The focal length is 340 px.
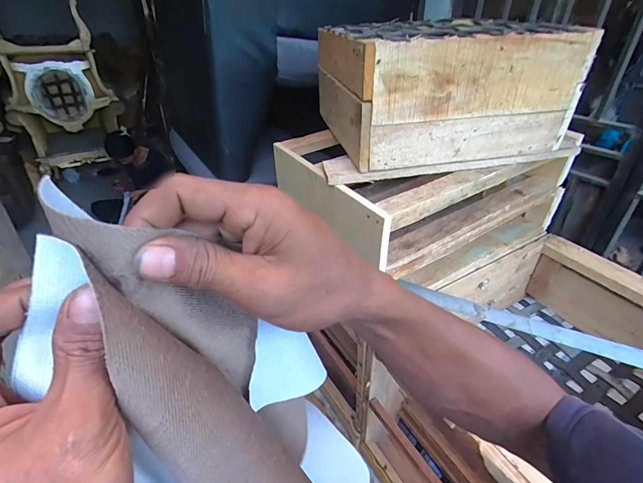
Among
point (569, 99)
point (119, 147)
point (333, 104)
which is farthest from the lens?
point (119, 147)

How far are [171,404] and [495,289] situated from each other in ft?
3.44

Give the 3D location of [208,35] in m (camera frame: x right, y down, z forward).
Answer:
(-0.339, -0.617, 1.027)

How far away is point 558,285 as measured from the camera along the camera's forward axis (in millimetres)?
1030

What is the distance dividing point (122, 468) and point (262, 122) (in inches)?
49.96

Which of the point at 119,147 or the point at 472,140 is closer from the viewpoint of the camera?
the point at 472,140

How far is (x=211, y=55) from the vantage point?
41.43 inches

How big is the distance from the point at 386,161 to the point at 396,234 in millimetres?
350

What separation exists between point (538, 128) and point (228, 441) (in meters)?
0.84

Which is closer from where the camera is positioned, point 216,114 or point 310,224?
point 310,224

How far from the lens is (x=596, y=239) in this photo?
1038 millimetres

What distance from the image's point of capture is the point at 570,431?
0.856 ft

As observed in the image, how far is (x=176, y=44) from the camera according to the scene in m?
1.35

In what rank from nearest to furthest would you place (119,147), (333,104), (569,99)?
(569,99) → (333,104) → (119,147)

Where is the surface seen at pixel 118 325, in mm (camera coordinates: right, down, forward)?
(-86, 36, 146)

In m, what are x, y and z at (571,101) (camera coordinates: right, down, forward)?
(0.513, -0.286, 0.702)

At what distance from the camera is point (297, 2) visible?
1.07 meters

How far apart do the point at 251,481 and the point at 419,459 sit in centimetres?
84.6

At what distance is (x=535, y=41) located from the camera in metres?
0.64

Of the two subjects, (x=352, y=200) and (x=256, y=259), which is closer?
(x=256, y=259)

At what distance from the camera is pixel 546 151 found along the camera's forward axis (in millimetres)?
766

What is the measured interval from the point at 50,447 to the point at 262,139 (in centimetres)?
125.3

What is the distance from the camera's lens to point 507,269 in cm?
98.9
